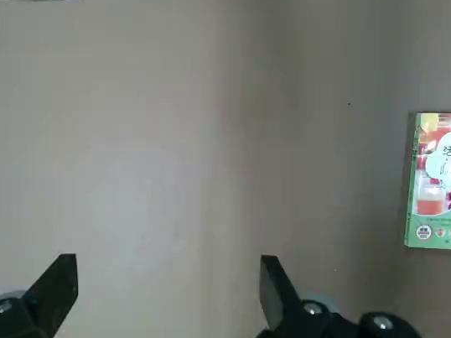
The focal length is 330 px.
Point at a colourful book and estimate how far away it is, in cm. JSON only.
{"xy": [431, 197], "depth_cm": 56.8}
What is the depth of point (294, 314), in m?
0.10
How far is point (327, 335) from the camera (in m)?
0.09
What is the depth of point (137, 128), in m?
0.58
